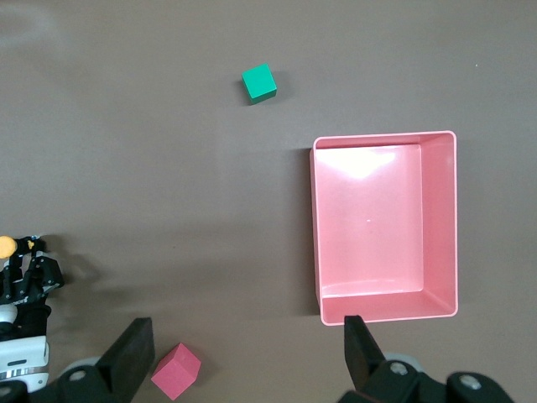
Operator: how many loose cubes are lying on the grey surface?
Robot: there are two cubes on the surface.
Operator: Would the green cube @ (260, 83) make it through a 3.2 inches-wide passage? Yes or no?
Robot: yes
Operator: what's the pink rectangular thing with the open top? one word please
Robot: bin
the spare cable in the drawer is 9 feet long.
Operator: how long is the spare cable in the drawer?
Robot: the spare cable is 9 feet long.
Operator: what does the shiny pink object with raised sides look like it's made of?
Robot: it looks like it's made of plastic.
